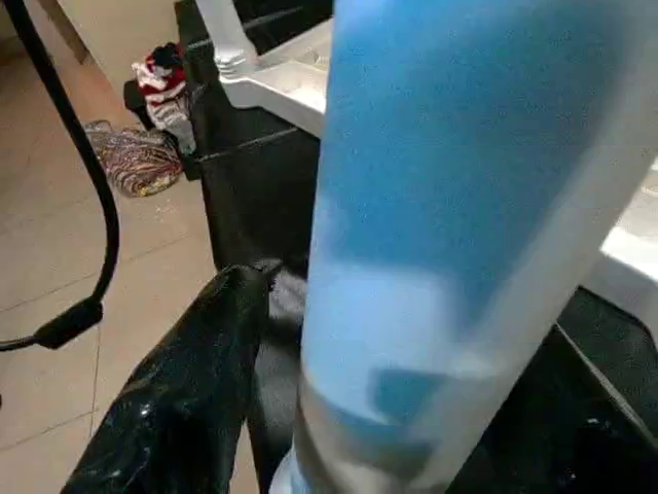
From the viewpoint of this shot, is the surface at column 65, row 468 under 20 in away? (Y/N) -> N
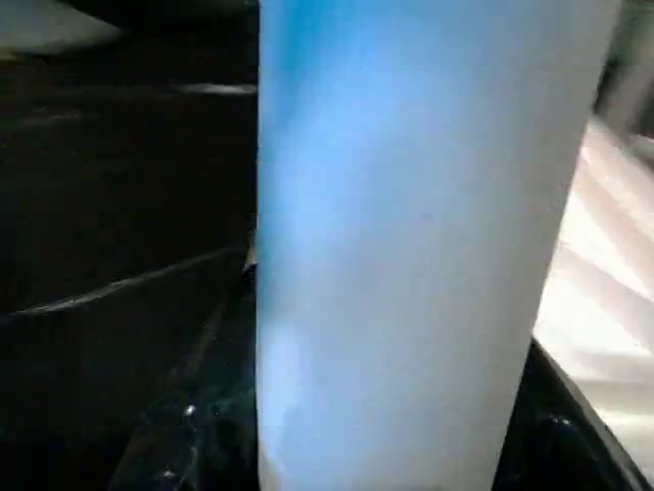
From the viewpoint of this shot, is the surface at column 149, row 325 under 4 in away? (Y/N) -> N
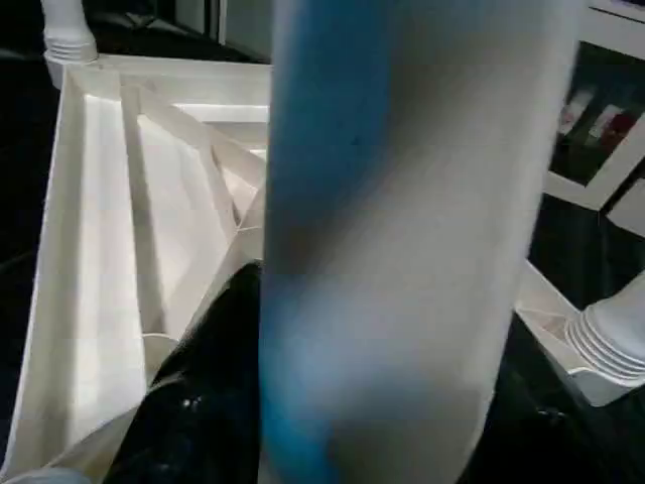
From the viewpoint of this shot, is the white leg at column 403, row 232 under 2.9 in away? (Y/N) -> Y
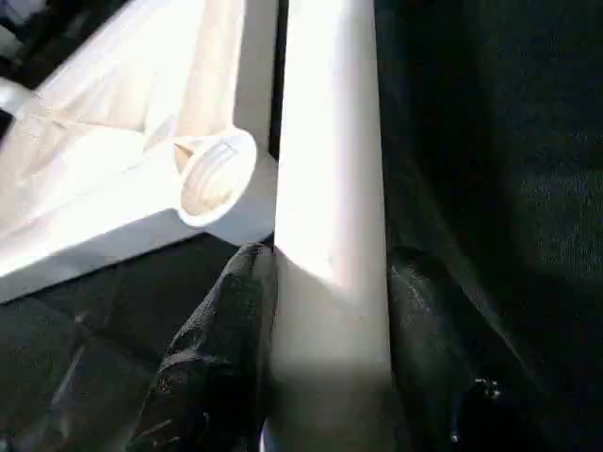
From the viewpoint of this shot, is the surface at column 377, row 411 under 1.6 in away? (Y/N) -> N
